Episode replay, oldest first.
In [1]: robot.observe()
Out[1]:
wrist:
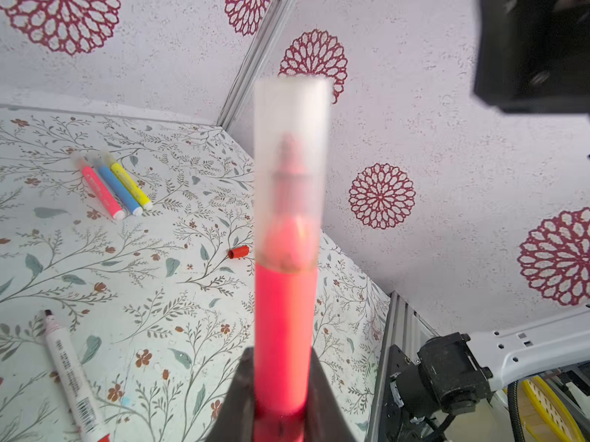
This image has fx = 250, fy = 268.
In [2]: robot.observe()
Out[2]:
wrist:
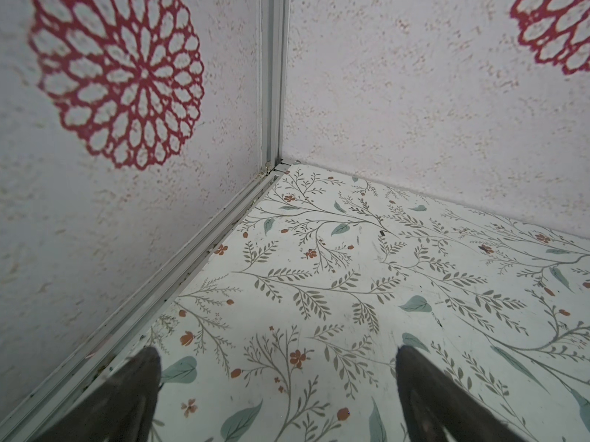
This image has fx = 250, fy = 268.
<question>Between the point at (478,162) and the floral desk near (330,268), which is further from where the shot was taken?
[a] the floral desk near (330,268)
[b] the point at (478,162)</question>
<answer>[b]</answer>
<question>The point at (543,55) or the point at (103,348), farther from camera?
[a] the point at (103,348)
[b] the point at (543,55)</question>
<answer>[b]</answer>
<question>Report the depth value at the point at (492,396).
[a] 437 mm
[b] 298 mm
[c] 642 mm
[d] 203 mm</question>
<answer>[d]</answer>
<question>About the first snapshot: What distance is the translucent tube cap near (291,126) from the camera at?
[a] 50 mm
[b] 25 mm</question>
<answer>[a]</answer>
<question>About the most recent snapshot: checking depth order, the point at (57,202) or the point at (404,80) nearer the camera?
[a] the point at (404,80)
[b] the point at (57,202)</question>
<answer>[b]</answer>
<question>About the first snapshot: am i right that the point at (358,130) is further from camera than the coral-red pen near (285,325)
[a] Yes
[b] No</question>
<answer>[a]</answer>
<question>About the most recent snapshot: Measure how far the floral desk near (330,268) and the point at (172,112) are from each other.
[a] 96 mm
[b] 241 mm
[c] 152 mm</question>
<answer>[b]</answer>
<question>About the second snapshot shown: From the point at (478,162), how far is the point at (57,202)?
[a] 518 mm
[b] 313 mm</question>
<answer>[a]</answer>
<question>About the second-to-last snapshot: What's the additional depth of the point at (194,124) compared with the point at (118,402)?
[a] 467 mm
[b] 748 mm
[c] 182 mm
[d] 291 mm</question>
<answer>[a]</answer>
